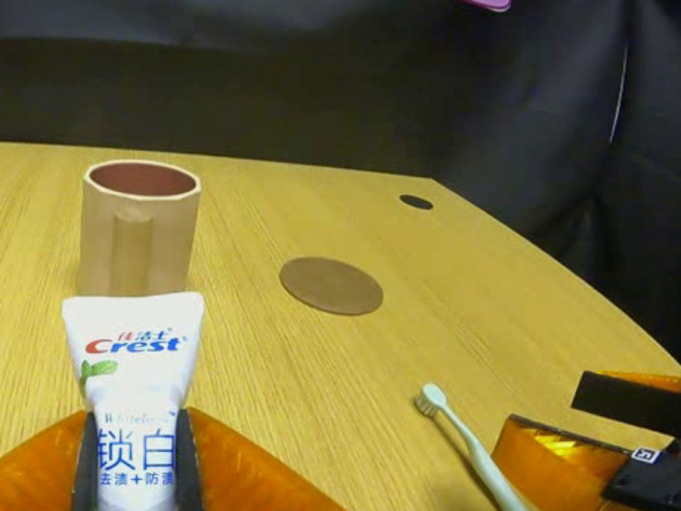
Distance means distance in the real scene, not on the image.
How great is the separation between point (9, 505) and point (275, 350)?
0.235 meters

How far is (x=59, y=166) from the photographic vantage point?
1.558 ft

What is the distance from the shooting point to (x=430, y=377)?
328 mm

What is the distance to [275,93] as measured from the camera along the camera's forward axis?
0.630 meters

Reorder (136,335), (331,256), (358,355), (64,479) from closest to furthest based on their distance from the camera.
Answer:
(64,479) → (136,335) → (358,355) → (331,256)

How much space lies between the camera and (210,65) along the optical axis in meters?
0.573

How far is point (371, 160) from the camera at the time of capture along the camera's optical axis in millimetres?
749

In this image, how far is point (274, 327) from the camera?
1.078 feet

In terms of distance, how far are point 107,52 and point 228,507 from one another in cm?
61.7

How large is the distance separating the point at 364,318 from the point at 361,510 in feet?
0.596

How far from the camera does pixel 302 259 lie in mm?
424

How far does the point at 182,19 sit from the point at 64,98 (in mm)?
204

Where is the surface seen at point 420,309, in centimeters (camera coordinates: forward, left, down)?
(40.7, -7.2, 5.2)

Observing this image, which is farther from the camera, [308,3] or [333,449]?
[308,3]

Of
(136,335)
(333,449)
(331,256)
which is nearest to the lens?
(136,335)

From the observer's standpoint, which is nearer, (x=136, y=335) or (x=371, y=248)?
(x=136, y=335)

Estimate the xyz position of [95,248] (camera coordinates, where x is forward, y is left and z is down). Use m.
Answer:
(0.257, 0.147, -0.004)

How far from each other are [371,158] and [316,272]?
1.284 feet

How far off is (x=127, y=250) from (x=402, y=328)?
225 mm

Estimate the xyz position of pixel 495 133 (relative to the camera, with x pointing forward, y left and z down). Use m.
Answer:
(0.778, -0.288, -0.223)

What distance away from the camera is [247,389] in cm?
26.7

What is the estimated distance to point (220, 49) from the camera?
567 millimetres

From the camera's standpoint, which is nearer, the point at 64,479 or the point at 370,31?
the point at 64,479
